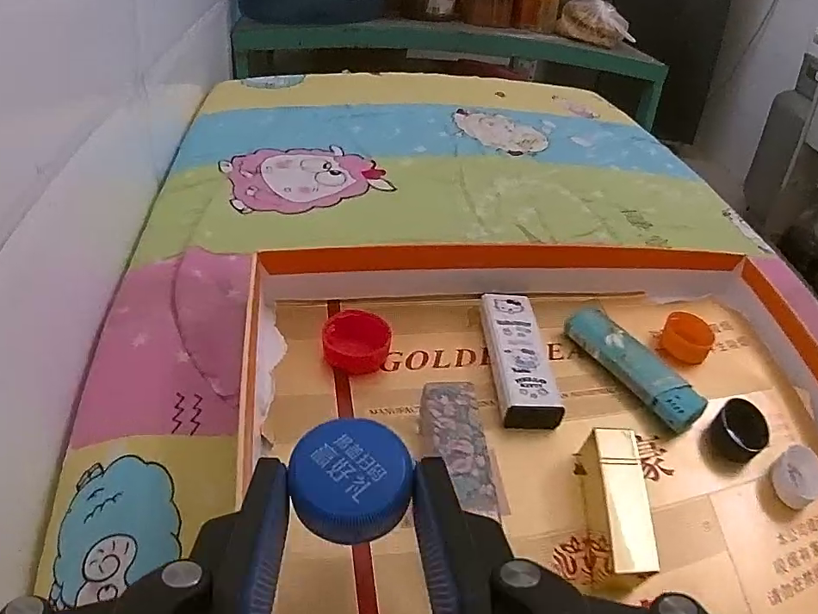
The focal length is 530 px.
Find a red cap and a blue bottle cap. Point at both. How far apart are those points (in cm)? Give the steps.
Red cap: pixel (356, 338), depth ≈ 23.9 cm
Blue bottle cap: pixel (351, 471), depth ≈ 11.8 cm
Difference in the image plane ≈ 3.0 cm
Depth difference = 23.9 - 11.8 = 12.1 cm
Distance = √(difference in the image plane² + depth difference²) = √(3.0² + 12.1²) = 12.5 cm
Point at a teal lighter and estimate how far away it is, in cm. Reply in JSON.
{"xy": [662, 389], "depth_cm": 20.8}
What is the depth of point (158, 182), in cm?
38.3
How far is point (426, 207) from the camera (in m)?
0.341
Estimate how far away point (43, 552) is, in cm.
16.5
